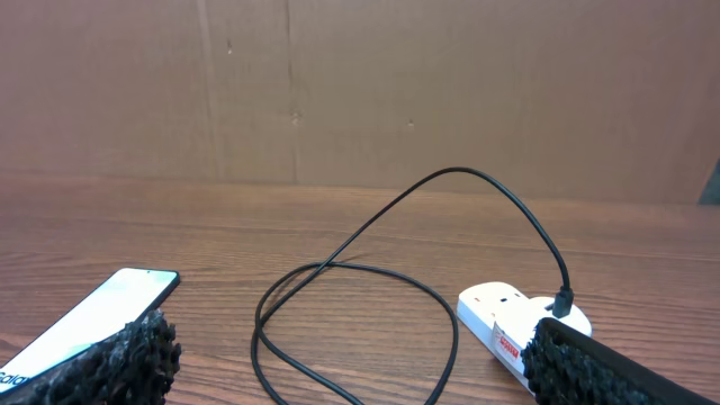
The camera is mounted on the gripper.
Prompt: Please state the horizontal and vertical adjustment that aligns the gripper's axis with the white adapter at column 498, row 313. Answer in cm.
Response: Move the gripper 11.4 cm right and 13.4 cm down.

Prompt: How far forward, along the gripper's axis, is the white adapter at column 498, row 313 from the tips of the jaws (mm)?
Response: The white adapter at column 498, row 313: 160 mm.

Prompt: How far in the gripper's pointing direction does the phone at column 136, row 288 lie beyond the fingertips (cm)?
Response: The phone at column 136, row 288 is 23.3 cm ahead.

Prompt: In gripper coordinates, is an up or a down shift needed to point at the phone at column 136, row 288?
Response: In gripper coordinates, the vertical direction toward the phone at column 136, row 288 is down.

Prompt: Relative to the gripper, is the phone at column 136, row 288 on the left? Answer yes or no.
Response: yes

